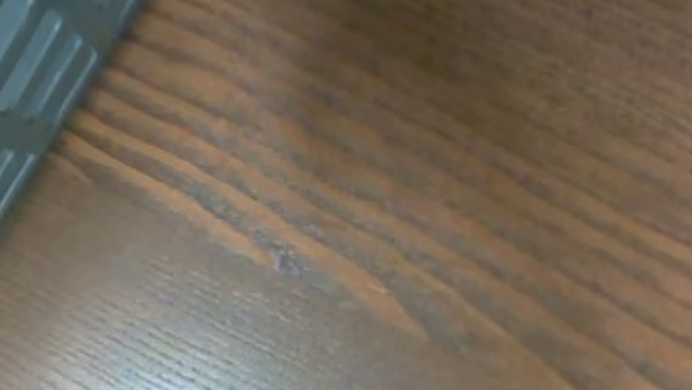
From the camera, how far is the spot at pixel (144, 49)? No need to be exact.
11 in.
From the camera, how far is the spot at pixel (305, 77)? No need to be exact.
11 in.
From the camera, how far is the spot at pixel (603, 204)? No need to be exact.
11 in.
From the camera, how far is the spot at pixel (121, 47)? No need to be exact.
11 in.
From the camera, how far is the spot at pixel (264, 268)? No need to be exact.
11 in.
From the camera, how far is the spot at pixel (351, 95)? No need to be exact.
11 in.
